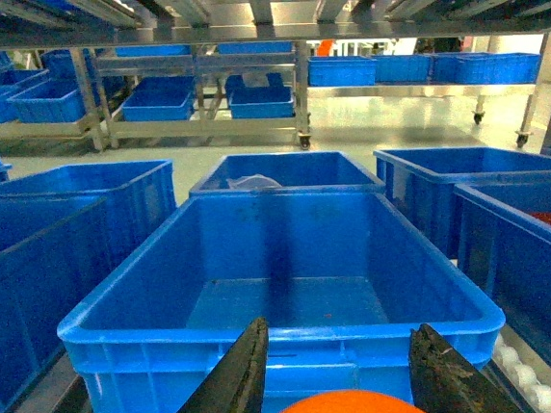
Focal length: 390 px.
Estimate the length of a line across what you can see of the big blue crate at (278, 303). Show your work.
Physical span ≈ 33.4 cm
Opposite edges: (67, 347), (455, 267)
Apparent span = √((455 − 67)² + (347 − 267)²) = 396 px
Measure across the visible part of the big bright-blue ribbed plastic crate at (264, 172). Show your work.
Physical span ≈ 35.6 cm
Opposite edges: (206, 174), (369, 171)
Apparent span = √((369 − 206)² + (174 − 171)²) = 163 px
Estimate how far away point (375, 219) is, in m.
0.644
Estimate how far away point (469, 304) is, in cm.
31.7
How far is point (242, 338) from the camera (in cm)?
9.4
